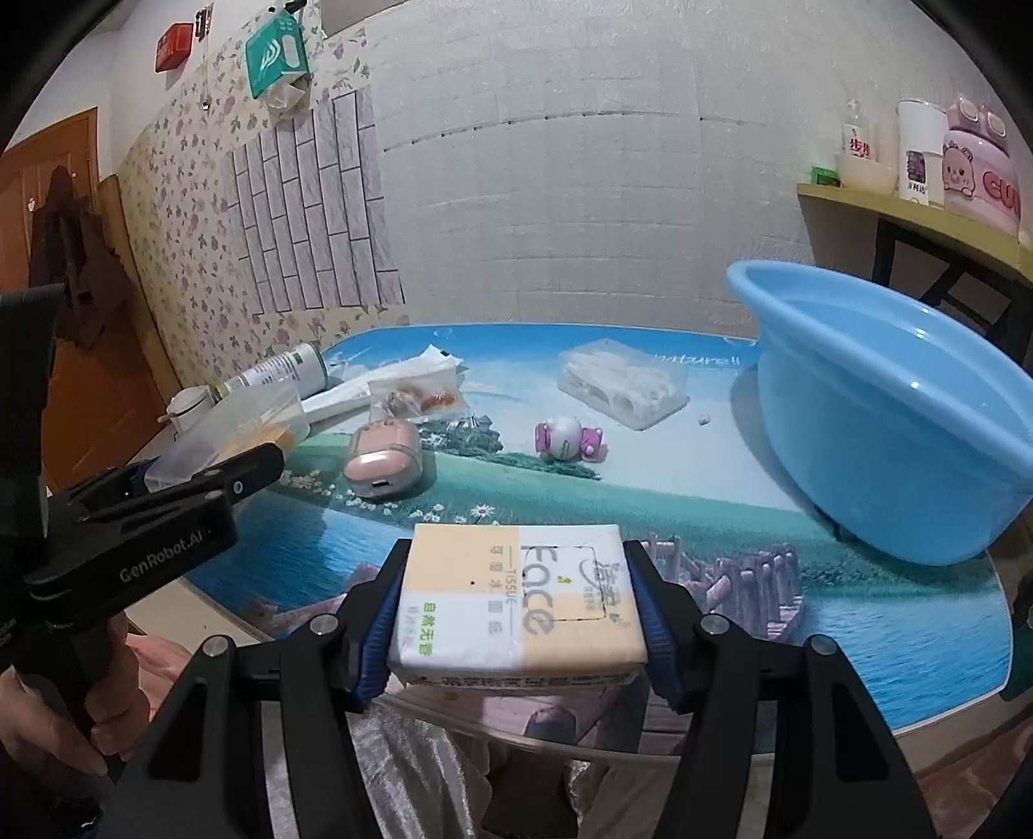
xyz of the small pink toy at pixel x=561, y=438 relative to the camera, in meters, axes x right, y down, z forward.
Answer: (0.022, -0.002, 0.197)
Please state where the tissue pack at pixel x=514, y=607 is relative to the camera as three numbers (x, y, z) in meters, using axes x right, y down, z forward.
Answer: (-0.001, 0.040, 0.090)
